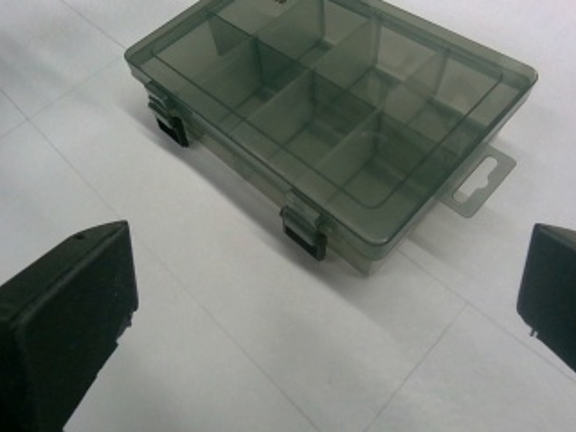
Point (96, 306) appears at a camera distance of 74 mm.
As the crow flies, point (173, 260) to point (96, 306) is 150 mm.
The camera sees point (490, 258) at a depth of 203 mm.
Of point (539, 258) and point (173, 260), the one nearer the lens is point (539, 258).
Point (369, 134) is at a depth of 209 mm.
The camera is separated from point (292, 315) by 200 mm.
